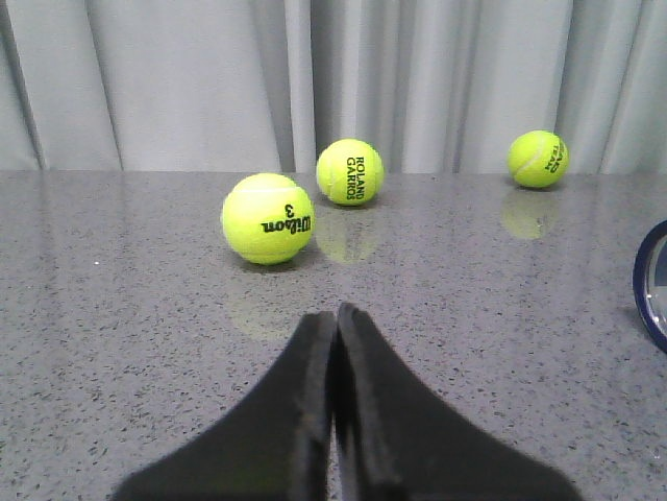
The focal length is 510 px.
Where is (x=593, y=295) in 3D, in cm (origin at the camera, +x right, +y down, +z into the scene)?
(17.5, 4.6, 34.7)

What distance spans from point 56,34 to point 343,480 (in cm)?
60.5

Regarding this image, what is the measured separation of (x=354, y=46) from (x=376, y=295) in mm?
351

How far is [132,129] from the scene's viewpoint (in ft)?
2.01

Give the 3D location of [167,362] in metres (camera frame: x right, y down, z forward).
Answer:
(-0.087, 0.070, 0.267)

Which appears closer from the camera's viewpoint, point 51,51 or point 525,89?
point 51,51

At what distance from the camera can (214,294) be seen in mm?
337

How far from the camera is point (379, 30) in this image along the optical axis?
1.965ft

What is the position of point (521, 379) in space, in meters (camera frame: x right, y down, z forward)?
(0.095, 0.077, 0.260)

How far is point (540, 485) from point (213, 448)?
3.8 centimetres

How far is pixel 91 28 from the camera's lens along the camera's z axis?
569 mm

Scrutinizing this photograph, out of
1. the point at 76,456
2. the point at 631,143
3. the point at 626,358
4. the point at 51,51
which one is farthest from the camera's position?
the point at 631,143

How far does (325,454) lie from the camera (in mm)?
78

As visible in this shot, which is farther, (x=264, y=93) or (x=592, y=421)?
(x=264, y=93)

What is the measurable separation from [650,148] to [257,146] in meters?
0.51

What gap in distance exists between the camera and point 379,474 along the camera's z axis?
62 mm

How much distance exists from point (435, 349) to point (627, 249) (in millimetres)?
241

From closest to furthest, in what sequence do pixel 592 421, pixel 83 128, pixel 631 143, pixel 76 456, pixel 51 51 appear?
pixel 76 456 → pixel 592 421 → pixel 51 51 → pixel 83 128 → pixel 631 143

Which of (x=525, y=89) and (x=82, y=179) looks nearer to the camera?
(x=82, y=179)

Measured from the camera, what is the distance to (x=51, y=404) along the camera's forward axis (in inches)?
9.27

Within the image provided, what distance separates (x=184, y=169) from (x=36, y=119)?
6.69 inches

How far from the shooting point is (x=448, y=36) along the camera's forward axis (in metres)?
0.60

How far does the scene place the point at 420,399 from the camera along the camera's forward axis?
0.261ft
